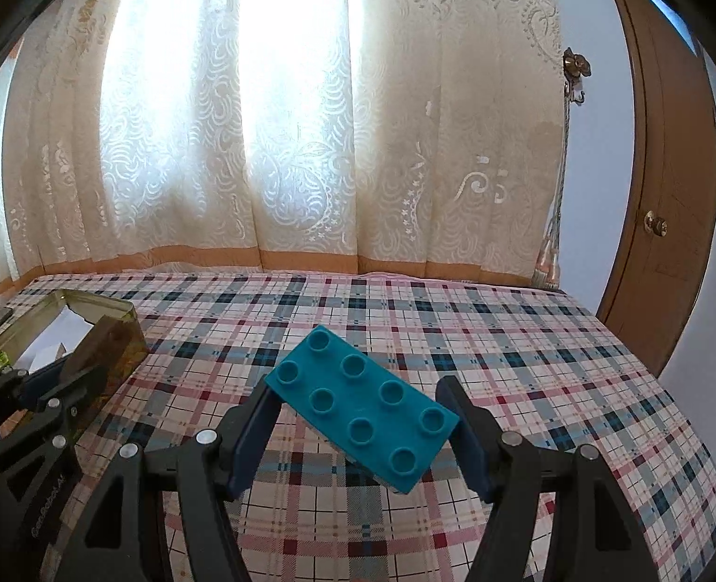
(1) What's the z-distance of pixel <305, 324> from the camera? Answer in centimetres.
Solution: Estimated at 30.4cm.
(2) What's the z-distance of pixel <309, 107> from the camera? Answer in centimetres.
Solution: Estimated at 30.3cm.
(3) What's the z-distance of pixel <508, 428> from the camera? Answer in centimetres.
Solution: Estimated at 18.6cm.
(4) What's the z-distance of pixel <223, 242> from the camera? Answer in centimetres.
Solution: Estimated at 39.5cm.
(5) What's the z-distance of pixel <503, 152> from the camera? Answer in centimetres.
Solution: Estimated at 33.3cm.
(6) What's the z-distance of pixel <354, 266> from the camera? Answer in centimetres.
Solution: Estimated at 42.5cm.
